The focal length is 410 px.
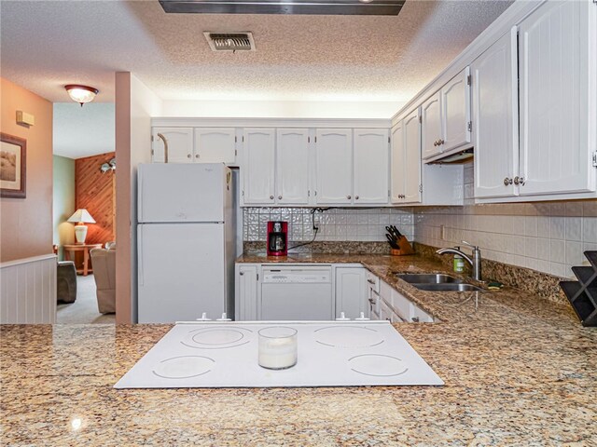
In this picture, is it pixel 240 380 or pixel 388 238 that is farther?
pixel 388 238

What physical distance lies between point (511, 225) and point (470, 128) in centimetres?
67

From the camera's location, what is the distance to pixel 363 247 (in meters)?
4.18

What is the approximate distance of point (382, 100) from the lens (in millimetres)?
4043

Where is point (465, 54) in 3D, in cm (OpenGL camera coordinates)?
(89, 90, -216)

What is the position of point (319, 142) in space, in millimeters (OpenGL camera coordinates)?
(198, 763, -3834)

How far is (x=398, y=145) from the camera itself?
356 cm

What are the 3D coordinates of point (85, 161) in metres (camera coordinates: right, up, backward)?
(-4.66, 1.36, -8.86)

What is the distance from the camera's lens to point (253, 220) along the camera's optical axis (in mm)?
4172

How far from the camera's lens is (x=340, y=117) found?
4070 mm

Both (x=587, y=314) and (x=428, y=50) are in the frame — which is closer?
(x=587, y=314)

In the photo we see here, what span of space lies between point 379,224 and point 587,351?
3.05m

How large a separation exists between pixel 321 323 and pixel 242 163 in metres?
2.62

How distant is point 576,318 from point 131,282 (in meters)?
2.96

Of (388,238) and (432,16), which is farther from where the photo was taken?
(388,238)

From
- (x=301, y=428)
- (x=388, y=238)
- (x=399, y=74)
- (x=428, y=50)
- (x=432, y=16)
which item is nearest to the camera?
(x=301, y=428)

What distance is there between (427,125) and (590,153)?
1626 millimetres

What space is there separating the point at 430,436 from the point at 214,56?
282cm

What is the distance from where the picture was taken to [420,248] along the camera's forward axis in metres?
3.95

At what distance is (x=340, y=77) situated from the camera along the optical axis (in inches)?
133

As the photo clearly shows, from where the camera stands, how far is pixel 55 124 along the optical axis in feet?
19.4

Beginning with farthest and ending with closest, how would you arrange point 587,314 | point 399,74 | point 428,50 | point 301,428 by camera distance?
point 399,74 > point 428,50 > point 587,314 > point 301,428

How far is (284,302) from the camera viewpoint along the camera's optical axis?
3523 mm
